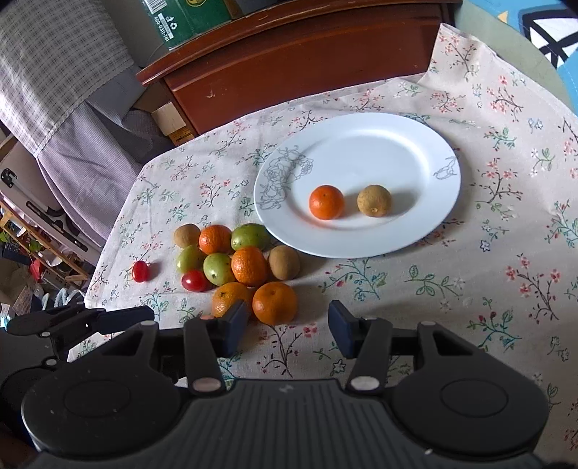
[request] How much distance separates the camera from point x=110, y=264?
[reply] That's 12.6 inches.
[request] Compute the depth of the floral tablecloth at pixel x=470, y=252 in camera coordinates. It may not be in the frame, in which case answer NOT_FOUND.
[reply] Around 6.6 inches.
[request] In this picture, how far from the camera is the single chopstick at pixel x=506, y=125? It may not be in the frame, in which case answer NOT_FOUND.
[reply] NOT_FOUND
